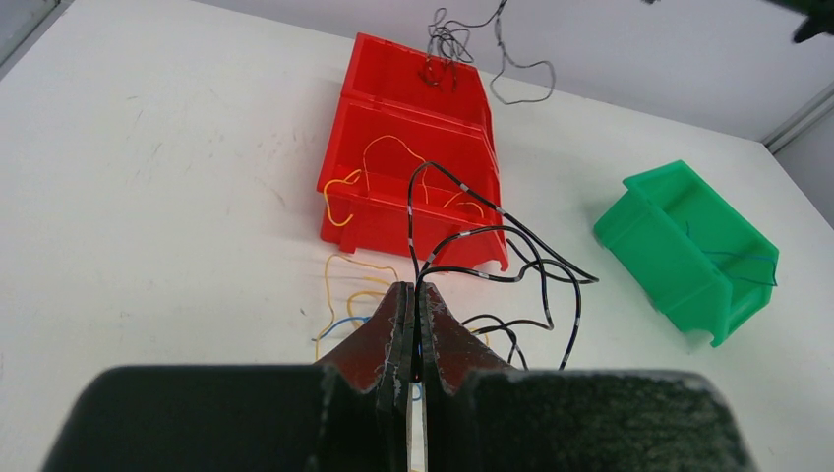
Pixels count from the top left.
Input: Does the green bin fit in 10 cm of space side to side? Write 1 for yes and 0 for no.
Output: 0
